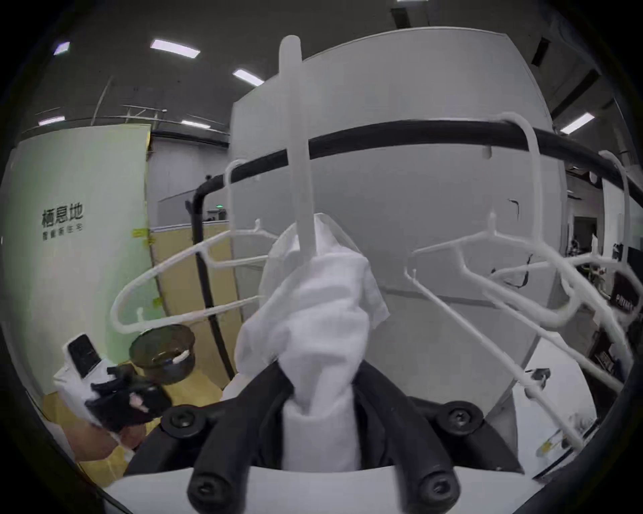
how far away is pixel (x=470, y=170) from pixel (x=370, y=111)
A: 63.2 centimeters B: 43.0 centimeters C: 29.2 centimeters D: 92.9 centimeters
C
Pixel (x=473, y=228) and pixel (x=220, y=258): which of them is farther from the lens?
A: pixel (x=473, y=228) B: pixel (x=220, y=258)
B
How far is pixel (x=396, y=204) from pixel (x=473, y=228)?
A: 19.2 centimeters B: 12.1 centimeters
A
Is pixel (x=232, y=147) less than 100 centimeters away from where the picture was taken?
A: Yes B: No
A
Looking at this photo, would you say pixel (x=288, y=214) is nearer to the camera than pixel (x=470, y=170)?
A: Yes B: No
B
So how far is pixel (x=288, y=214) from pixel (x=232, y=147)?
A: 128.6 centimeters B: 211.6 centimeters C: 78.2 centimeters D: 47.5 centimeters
D
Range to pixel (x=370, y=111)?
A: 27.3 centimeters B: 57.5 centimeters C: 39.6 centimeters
C
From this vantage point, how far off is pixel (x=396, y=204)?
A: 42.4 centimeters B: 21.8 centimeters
A
